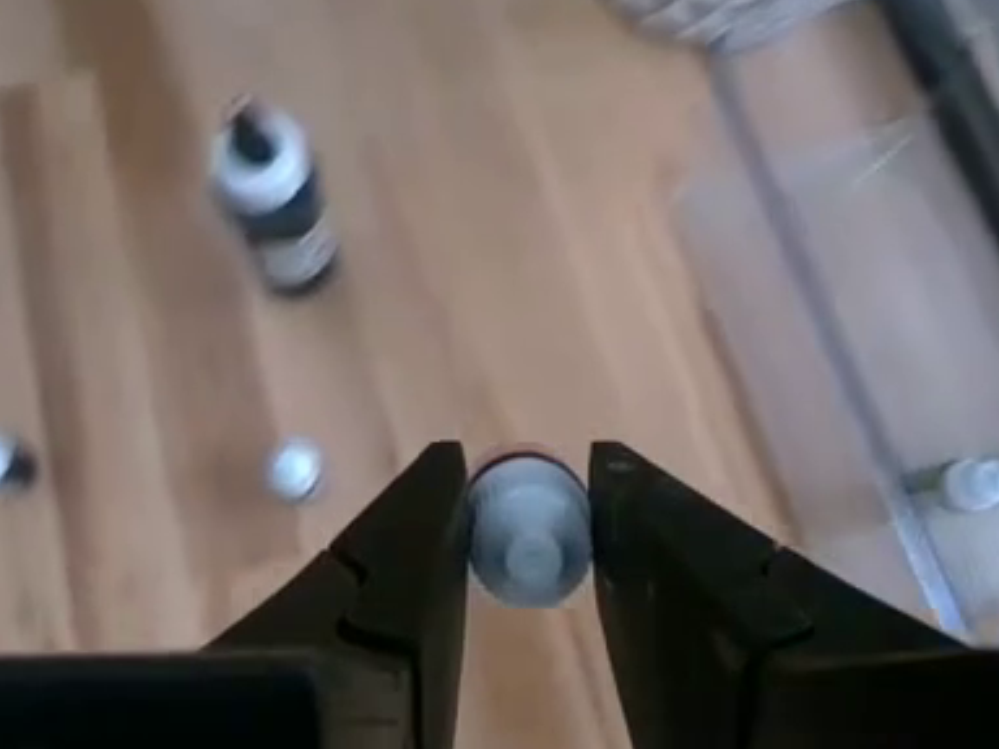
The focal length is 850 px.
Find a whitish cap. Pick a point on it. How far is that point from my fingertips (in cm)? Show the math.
Where the fingertips would meet: pixel (527, 475), depth: about 10.9 cm
Whitish cap: pixel (524, 542), depth: about 9.7 cm
Ahead = object depth - fingertip depth = 9.7 - 10.9 = -1.2 cm
Right of the fingertips: about -0.1 cm
Down from the fingertips: about 0.6 cm
Straight-line distance = sqrt(ahead^2 + right^2 + down^2) = sqrt((-1.2)^2 + (-0.1)^2 + 0.6^2) = 1.3 cm
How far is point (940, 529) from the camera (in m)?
0.330
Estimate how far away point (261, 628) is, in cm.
6.1
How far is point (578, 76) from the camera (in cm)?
38.4
